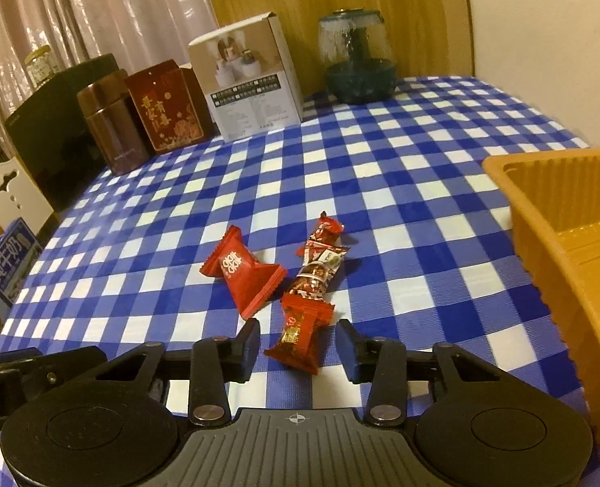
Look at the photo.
- What's the distance to the spot at pixel x=93, y=210 from the camera position?
- ~431 mm.
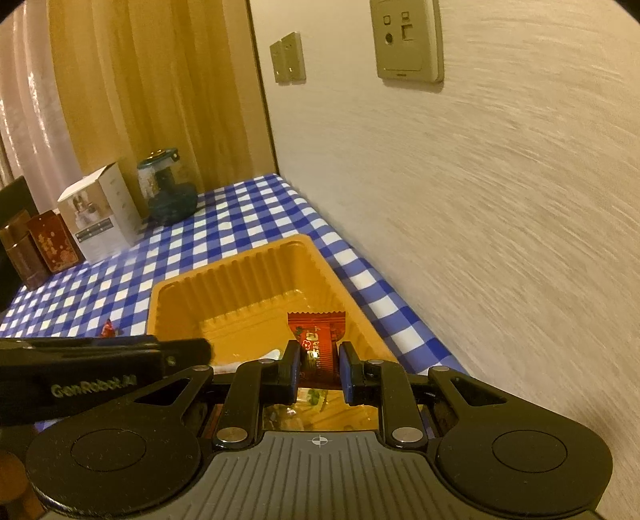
- What's the distance to the spot at pixel x=429, y=185 from the camera position?
- ~246 mm.
